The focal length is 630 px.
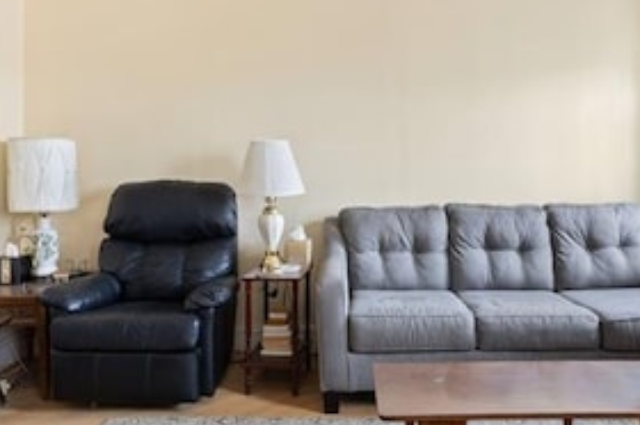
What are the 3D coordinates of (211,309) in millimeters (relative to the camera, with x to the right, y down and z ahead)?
(-521, 464, 3178)

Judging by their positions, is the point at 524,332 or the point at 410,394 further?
the point at 524,332

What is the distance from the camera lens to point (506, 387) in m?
2.16

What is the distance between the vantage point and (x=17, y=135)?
396 centimetres

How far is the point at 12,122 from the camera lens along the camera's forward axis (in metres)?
3.90

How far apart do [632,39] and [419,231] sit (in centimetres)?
186

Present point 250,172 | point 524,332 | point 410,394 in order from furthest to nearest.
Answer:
1. point 250,172
2. point 524,332
3. point 410,394

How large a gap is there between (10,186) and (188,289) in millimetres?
1146

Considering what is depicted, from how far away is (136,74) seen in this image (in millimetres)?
3955

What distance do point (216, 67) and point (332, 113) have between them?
78 centimetres

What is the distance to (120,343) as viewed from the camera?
3.09 metres

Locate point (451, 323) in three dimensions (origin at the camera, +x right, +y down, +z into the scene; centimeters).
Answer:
(64, 52, 303)

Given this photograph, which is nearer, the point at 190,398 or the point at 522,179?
the point at 190,398

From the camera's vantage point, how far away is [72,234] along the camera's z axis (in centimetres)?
402

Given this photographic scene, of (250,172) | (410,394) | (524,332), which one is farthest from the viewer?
(250,172)

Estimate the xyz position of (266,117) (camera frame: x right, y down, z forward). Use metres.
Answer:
(-0.32, -0.60, 3.94)

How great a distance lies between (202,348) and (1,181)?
1.66m

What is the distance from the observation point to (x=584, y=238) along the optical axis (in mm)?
3628

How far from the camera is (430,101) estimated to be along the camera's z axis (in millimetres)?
3898

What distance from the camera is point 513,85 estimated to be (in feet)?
12.7

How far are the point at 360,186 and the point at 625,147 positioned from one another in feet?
5.57

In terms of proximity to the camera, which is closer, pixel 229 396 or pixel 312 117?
pixel 229 396

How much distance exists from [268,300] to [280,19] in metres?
1.73
